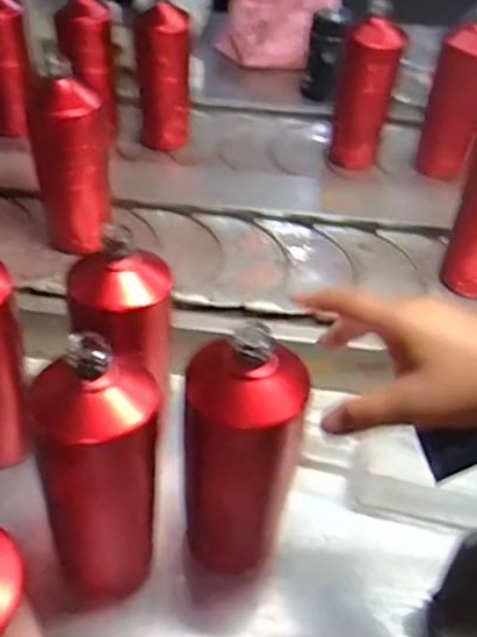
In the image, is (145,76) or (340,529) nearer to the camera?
(340,529)

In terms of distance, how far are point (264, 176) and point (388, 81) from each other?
8.10 inches

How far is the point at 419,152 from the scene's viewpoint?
941 mm

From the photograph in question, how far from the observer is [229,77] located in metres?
1.275

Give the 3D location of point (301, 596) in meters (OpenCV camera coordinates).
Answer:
(0.046, 0.208, 0.506)

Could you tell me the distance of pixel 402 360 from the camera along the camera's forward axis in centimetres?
37.2

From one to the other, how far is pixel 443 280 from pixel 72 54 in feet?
1.867

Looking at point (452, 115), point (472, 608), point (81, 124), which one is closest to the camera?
point (472, 608)

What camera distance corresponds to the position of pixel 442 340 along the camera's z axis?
36.0cm

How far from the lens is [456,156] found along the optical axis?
0.894 meters

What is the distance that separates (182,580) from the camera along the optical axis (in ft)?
1.660

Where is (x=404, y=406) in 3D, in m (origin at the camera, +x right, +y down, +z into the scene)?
(0.089, 0.047, 0.366)

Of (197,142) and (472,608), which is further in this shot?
(197,142)

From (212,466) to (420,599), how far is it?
20.3 centimetres

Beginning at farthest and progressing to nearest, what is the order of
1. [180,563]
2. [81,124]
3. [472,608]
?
[81,124] > [180,563] > [472,608]

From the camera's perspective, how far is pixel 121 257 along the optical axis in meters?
0.483

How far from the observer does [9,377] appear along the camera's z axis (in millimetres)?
522

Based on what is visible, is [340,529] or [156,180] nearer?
[340,529]

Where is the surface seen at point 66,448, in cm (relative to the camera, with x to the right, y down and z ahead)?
(-10.2, 7.7, 38.8)

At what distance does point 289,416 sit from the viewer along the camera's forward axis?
41.9 centimetres

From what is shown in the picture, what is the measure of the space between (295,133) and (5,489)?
665 millimetres

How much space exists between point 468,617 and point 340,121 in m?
0.645

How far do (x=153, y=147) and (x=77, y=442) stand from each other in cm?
63.8
